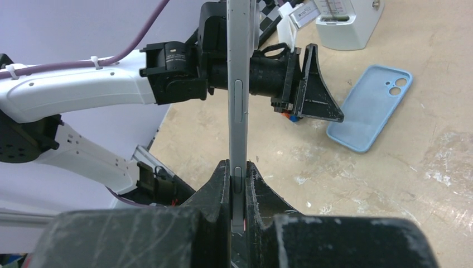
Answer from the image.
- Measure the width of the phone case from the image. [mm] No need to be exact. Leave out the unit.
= 83
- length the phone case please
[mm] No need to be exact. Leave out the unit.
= 154
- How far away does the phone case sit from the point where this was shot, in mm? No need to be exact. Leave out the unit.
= 411
